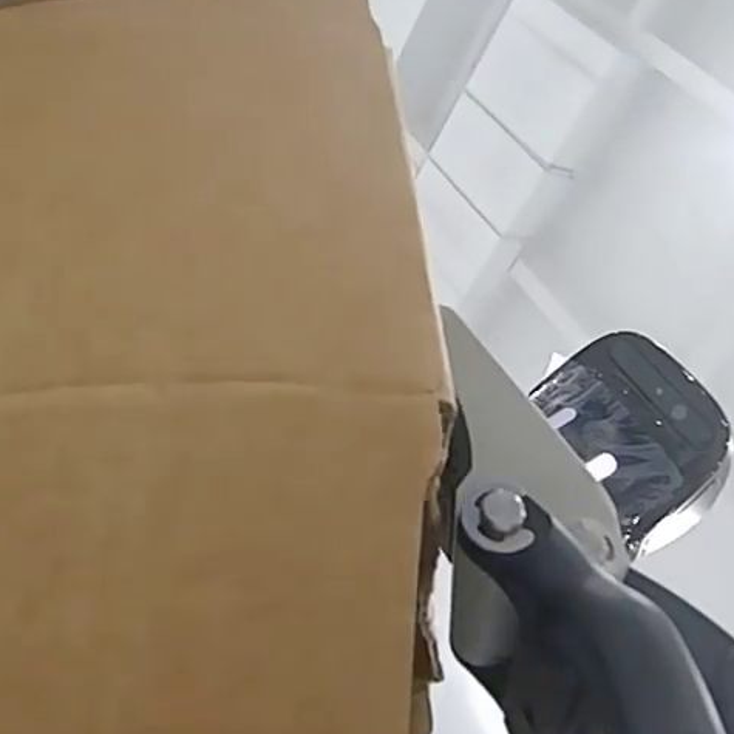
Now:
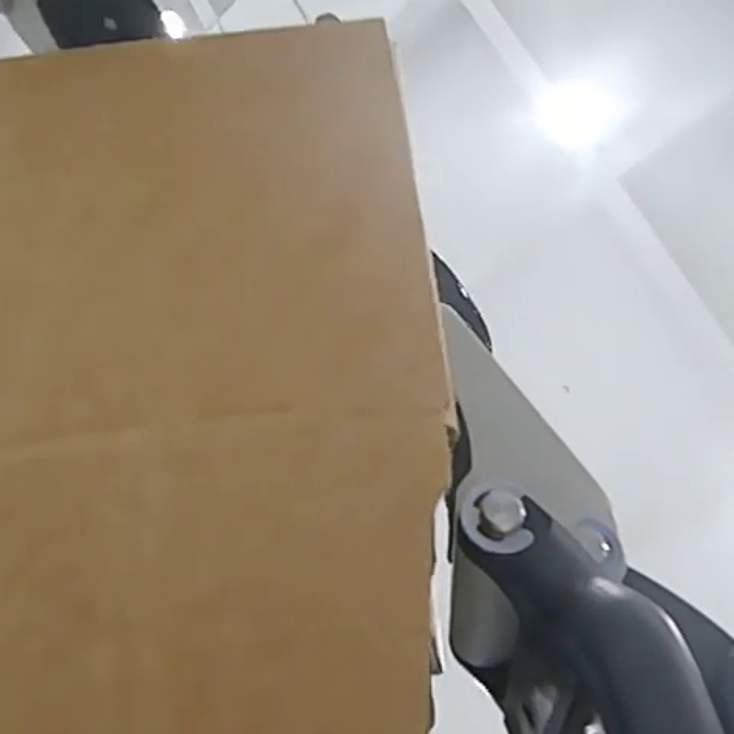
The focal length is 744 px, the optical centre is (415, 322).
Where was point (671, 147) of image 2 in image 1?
out of view
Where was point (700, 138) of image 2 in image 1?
out of view
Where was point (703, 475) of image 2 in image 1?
out of view
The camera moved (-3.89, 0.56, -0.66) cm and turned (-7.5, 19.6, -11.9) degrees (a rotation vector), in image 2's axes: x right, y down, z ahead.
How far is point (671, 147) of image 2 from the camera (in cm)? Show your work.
Match in image 1: out of view, so can't triangulate
Depth ≈ 642.1 cm
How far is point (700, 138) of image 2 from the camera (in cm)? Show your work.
Match in image 1: out of view, so can't triangulate
Depth ≈ 630.3 cm
